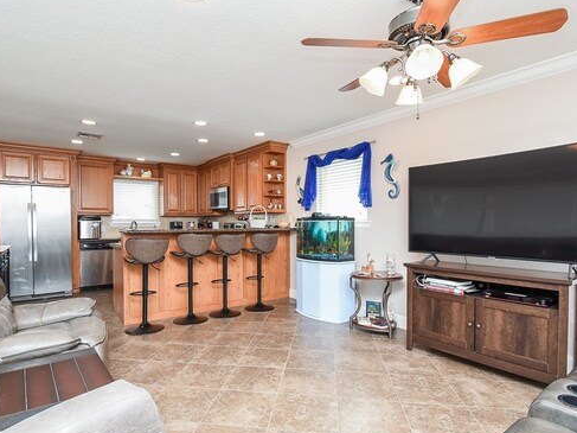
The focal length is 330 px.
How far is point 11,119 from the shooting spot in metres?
3.77

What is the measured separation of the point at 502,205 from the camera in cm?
266

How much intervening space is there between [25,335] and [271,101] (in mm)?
2757

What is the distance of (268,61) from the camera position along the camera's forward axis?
2537mm

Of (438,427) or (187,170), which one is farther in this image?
(187,170)

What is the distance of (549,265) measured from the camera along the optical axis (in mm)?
2693

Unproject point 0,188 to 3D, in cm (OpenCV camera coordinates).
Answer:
(-425, -42, 476)

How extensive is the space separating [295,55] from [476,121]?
1.84m

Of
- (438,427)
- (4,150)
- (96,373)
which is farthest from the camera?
(4,150)

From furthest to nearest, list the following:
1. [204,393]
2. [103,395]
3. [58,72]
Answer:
[58,72] > [204,393] > [103,395]

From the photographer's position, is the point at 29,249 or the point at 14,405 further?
the point at 29,249

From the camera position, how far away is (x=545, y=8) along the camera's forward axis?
2.01 m

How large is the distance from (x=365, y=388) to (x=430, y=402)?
42cm

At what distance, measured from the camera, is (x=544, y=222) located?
2451 mm

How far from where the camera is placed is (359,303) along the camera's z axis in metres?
3.79

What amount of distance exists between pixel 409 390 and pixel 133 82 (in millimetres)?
3287

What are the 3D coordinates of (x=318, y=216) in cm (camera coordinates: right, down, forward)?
(37, 1, 428)

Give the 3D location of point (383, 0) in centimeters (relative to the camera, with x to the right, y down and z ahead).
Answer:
(51, -117, 188)

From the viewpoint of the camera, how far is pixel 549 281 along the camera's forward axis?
2.25 m

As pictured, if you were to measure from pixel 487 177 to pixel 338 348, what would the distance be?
1.96 m

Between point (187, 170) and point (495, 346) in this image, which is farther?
point (187, 170)

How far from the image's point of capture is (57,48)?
7.47 feet

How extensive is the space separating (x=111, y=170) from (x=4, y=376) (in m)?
5.31
